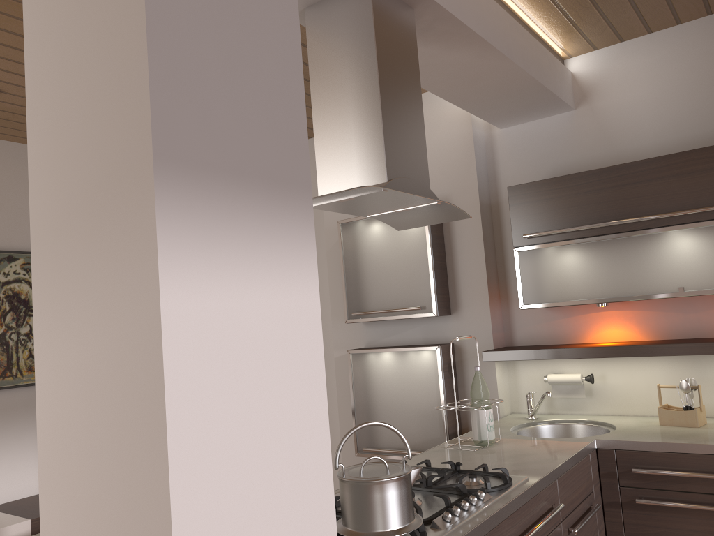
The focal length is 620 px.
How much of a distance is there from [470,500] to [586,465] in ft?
2.93

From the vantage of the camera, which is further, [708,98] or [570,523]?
[708,98]

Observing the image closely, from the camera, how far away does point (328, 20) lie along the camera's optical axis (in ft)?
6.11

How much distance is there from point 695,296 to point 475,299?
1.02m

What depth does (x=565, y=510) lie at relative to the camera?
6.99 ft

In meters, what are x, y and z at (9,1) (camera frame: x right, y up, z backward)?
(-1.25, 0.96, -2.23)

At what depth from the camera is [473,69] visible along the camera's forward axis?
251cm

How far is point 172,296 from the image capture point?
39.4 inches

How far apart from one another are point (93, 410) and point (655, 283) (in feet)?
7.58

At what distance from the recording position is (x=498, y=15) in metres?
2.38

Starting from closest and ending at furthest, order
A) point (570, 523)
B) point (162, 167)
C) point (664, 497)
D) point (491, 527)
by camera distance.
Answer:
1. point (162, 167)
2. point (491, 527)
3. point (570, 523)
4. point (664, 497)

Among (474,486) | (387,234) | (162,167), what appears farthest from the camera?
(387,234)

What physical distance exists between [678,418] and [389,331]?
1534 mm

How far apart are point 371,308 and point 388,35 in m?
1.87

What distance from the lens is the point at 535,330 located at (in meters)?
3.22

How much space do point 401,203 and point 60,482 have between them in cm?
118

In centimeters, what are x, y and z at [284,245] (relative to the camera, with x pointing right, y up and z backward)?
(-15, 5, -123)

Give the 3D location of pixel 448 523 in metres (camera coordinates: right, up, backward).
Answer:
(0.24, -0.66, -1.60)

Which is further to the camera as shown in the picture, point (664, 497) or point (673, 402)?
point (673, 402)

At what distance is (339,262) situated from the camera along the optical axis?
380cm

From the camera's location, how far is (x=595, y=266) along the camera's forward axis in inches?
109

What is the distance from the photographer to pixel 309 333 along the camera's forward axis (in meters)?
1.27
